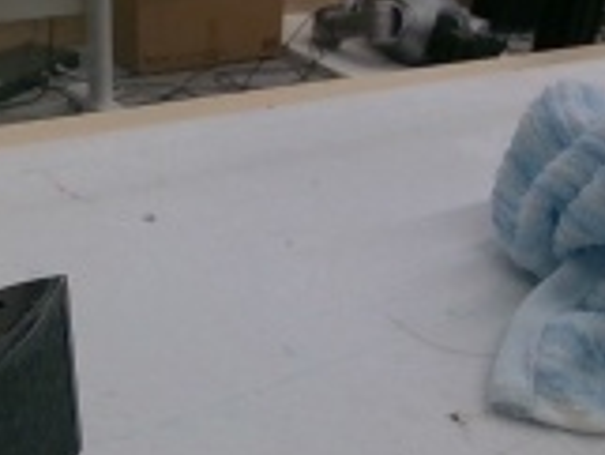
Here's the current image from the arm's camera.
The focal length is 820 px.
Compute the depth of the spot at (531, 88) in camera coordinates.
It's 55.4 cm away.
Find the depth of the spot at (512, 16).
297.4 cm.
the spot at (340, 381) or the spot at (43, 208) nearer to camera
The spot at (340, 381) is in front.
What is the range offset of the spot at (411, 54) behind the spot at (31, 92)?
Roughly 35.6 cm.
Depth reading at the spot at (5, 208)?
Roughly 32.9 cm.
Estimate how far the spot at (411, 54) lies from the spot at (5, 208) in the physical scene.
Best guess: 229.5 cm.
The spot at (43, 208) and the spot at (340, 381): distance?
Around 15.5 cm.
